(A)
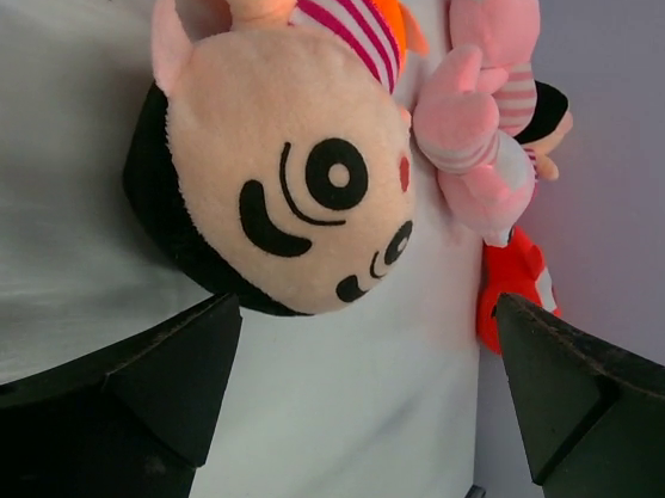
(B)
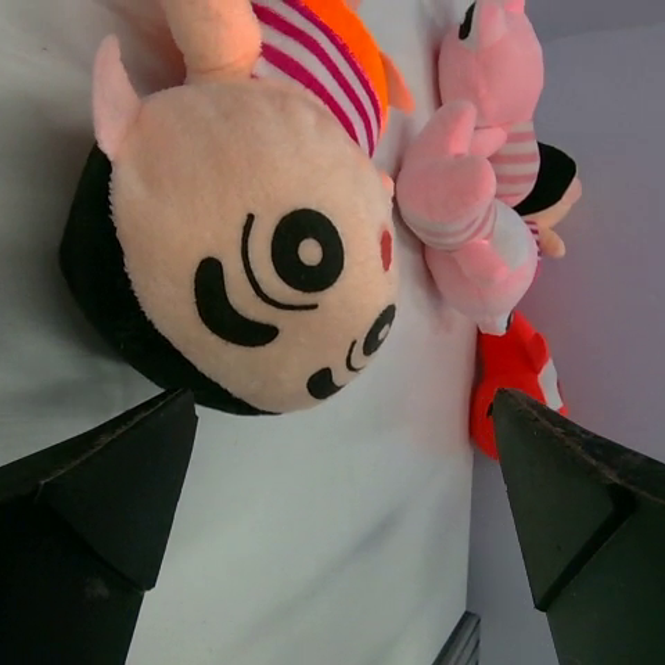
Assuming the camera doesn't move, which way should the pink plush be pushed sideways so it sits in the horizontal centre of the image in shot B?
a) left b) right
a) left
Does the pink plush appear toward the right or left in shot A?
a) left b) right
b) right
